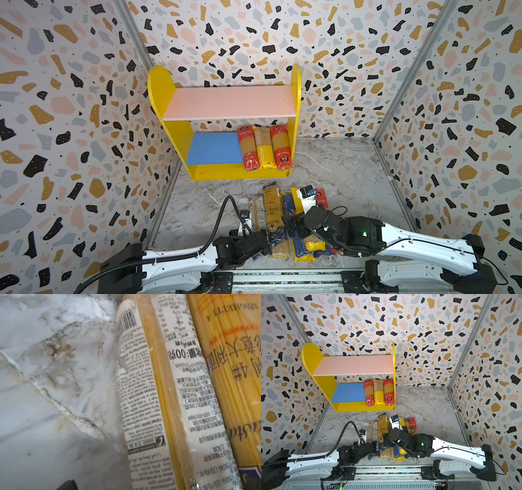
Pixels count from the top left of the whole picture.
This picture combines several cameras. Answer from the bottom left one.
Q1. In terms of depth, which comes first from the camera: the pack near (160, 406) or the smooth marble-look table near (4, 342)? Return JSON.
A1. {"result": "pack"}

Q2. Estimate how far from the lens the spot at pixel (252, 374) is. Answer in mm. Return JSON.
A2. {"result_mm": 103}

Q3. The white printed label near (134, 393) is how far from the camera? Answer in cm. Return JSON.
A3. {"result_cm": 13.1}

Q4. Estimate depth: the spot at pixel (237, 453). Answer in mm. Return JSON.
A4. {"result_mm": 103}

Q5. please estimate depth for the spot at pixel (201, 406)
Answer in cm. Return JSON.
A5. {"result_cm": 11.7}

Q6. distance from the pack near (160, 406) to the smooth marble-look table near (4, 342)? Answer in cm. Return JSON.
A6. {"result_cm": 15.3}

